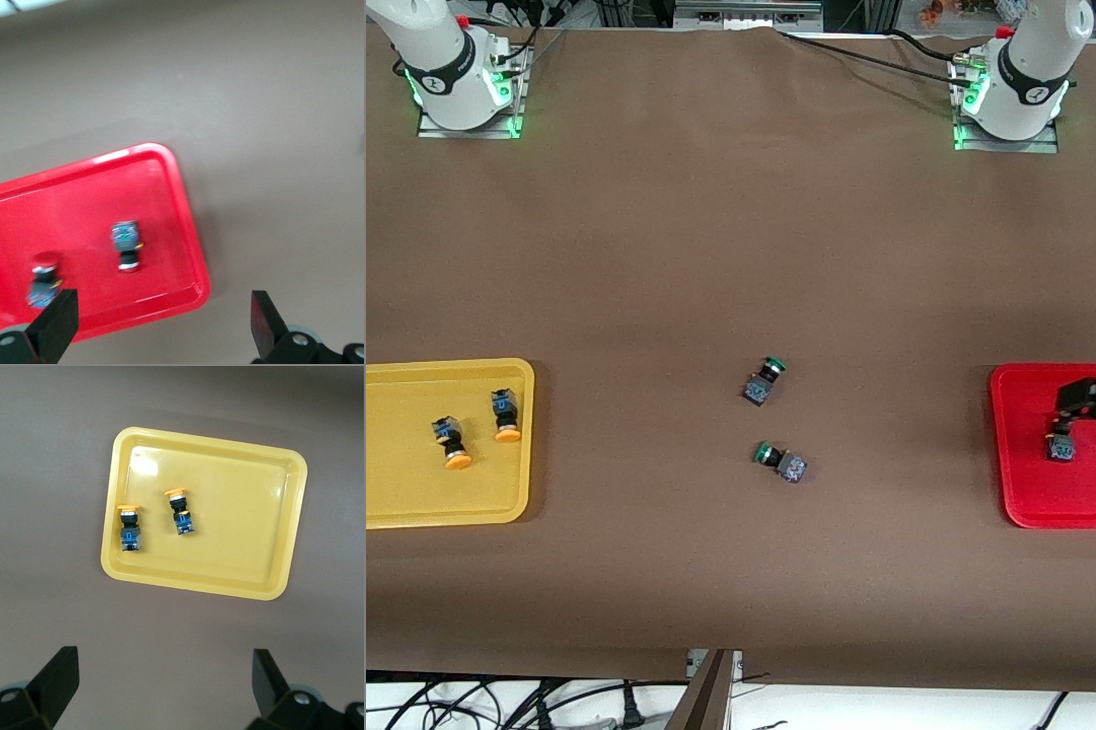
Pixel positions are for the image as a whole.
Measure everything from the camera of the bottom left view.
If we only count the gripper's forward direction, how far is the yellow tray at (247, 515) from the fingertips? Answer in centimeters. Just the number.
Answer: 38.8
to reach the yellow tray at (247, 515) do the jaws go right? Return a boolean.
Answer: true
